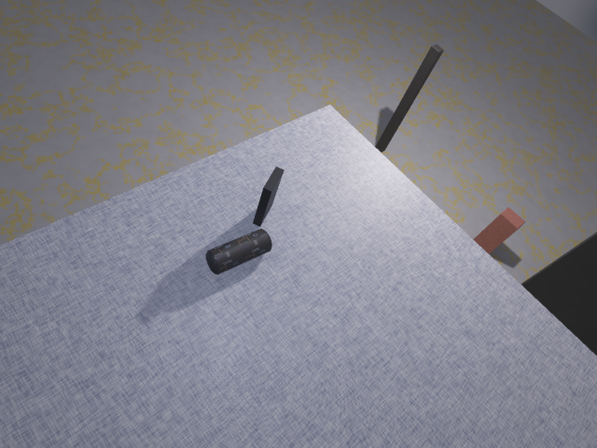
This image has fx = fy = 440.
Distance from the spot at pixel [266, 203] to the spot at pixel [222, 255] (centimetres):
14.5
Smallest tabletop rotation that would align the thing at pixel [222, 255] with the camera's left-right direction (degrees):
34
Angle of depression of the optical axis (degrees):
52
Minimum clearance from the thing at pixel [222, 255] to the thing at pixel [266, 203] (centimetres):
3.0
